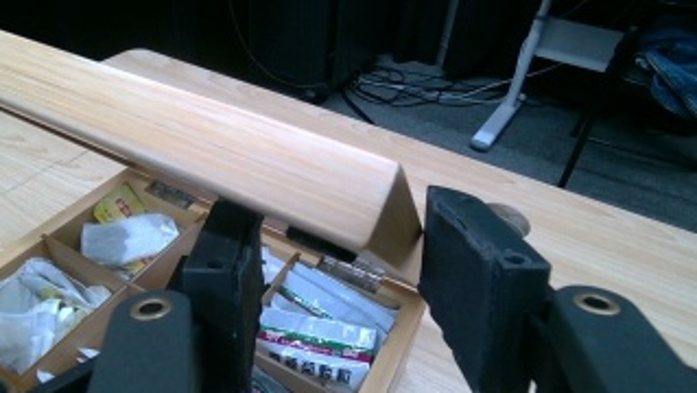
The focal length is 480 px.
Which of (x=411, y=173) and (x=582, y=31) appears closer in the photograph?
(x=411, y=173)

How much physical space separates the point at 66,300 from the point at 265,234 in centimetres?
11.9

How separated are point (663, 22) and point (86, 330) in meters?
1.709

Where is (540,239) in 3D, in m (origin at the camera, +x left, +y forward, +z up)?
(-0.170, 0.440, -0.038)

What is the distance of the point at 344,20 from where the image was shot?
1726mm

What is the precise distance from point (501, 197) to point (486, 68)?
2.035m

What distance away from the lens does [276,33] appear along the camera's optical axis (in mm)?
1705

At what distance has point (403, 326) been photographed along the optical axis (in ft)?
0.828

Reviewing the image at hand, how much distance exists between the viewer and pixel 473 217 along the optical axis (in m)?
0.087

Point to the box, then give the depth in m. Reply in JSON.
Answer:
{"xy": [385, 363], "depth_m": 0.236}

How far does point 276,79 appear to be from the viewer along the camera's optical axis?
1.814 metres

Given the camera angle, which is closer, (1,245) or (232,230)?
(232,230)

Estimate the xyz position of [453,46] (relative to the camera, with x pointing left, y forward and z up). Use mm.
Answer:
(-486, 2272, 703)

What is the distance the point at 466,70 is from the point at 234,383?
2.380 meters

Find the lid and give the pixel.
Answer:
(169, 134)

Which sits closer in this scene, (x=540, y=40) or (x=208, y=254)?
(x=208, y=254)

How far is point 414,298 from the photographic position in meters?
0.272

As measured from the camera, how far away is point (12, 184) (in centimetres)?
40.9

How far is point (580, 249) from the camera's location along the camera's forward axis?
435mm
